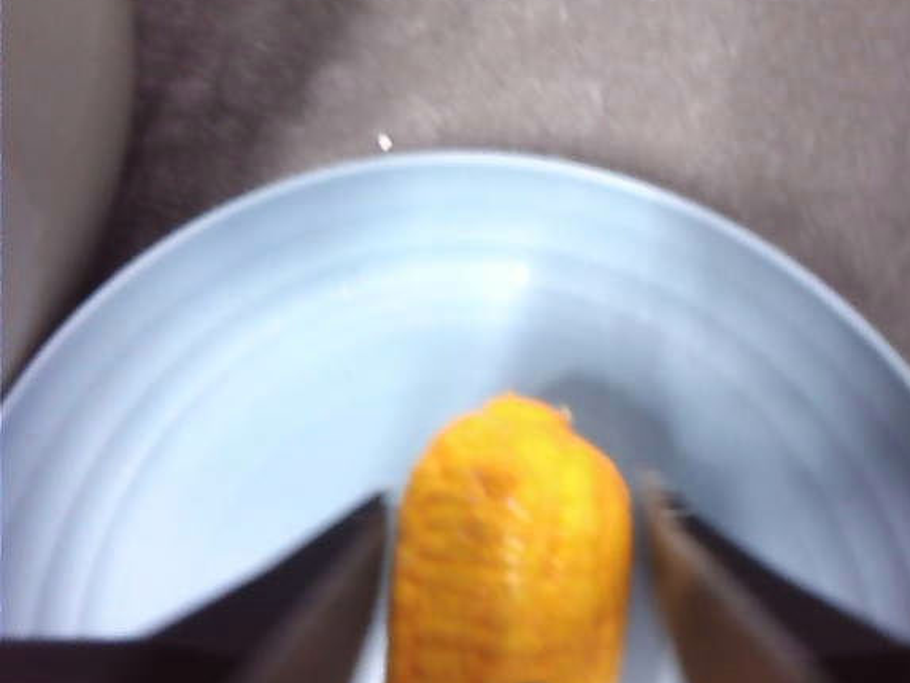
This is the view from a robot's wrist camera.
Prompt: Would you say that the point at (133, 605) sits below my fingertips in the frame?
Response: Yes.

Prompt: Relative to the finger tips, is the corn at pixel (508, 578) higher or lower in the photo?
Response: The corn at pixel (508, 578) is lower in the photo.

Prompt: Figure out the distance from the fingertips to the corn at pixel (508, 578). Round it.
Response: Distance is 3 cm.

